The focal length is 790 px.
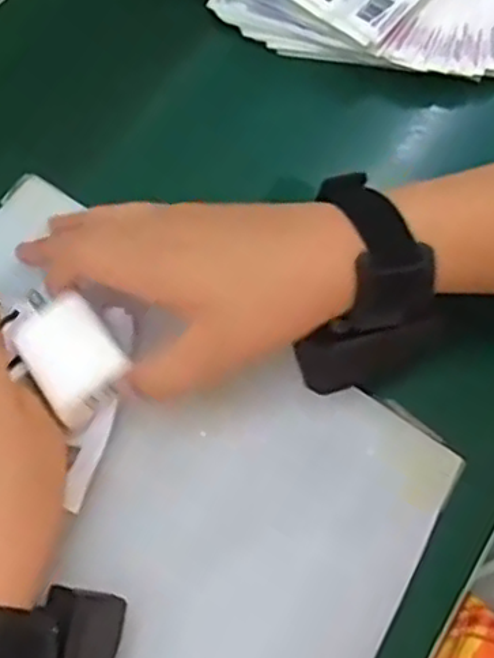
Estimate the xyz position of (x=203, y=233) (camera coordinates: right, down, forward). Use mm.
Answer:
(-20, -43, 348)

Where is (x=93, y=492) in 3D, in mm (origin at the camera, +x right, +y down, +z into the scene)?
(-70, 71, 363)

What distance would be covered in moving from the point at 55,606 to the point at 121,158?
1.282 ft

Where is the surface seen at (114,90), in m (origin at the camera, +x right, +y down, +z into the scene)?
(-0.105, -0.189, 0.602)

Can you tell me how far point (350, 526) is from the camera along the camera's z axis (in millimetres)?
372

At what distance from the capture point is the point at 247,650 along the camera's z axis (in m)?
0.362

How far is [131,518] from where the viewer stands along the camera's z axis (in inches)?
14.38

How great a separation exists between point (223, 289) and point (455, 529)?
18.8 centimetres

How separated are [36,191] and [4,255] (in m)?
0.040

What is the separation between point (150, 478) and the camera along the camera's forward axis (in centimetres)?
36.9

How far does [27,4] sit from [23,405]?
35.3cm

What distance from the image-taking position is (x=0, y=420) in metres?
0.339

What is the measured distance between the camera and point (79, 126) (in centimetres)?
62.5

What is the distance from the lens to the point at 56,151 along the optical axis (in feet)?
2.093

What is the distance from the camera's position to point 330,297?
34.4 cm

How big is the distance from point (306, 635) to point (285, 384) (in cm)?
10.4

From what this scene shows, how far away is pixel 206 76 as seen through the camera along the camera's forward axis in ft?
1.900

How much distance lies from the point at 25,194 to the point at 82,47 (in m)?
0.210
